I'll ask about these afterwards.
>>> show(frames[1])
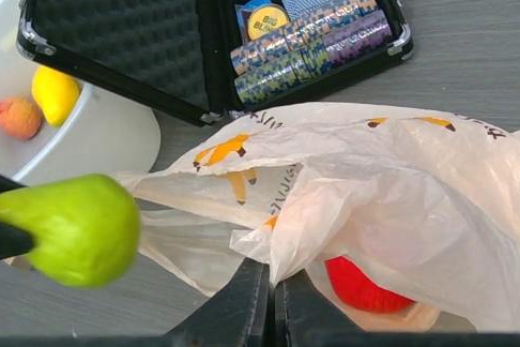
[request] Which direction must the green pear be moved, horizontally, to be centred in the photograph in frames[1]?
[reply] Right.
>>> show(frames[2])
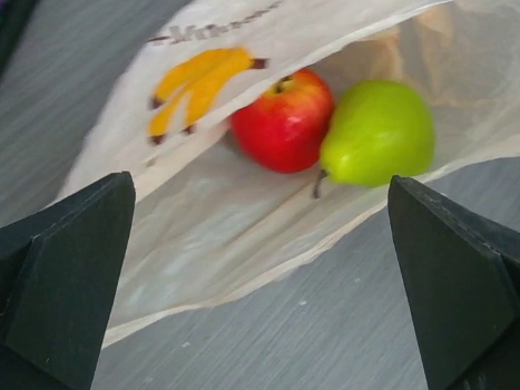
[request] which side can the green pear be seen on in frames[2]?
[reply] Right.
